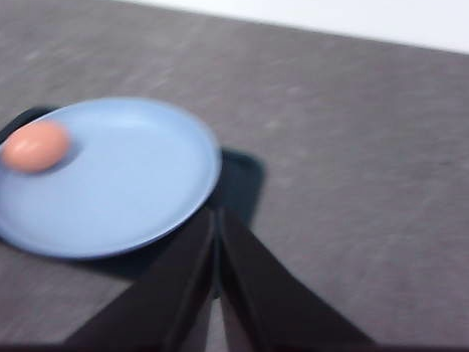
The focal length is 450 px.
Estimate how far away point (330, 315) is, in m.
0.07
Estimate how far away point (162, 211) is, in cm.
39.2
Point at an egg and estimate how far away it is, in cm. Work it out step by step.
Pixel: (39, 144)
Opposite edges: (24, 126), (45, 168)
Size in pixels = sqrt((45 - 24)**2 + (168 - 126)**2) = 47 px
Real size ~ 4.4 cm
Distance from the camera = focal length * real size / size in pixels = 450 * 4.4 / 47 = 42.1 cm
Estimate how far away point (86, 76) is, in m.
0.58
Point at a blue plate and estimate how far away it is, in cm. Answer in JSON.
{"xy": [140, 168], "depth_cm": 43.4}
